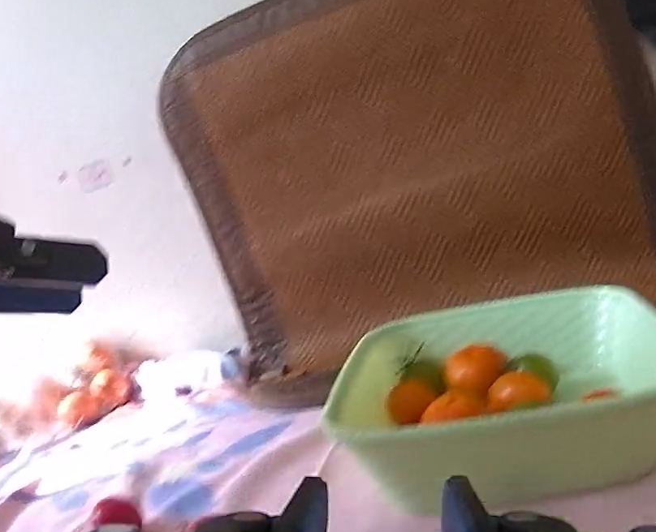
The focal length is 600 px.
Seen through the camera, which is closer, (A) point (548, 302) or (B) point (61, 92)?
(A) point (548, 302)

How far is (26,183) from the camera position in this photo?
0.55 meters

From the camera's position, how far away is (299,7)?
17.49 inches

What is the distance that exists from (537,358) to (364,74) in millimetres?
250

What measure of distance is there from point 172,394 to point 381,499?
30.1 cm

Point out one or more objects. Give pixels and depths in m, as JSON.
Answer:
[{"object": "light green bowl", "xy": [558, 452], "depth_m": 0.223}, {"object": "brown woven cushion", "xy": [437, 152], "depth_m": 0.445}]

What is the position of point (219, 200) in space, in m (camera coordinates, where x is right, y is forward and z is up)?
(-0.091, 0.503, 0.056)

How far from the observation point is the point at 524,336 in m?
0.36

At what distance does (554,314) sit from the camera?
1.182ft

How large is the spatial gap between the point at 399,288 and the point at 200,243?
17.9 centimetres

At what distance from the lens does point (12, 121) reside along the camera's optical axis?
540mm

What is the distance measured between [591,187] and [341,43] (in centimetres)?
21.6

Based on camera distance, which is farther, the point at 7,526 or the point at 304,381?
the point at 304,381

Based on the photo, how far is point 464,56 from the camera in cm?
42.2

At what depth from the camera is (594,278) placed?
43.3cm

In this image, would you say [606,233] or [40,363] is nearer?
[606,233]

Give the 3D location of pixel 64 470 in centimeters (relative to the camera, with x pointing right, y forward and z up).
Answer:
(-19.8, 39.9, -14.4)

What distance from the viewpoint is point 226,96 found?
18.66 inches
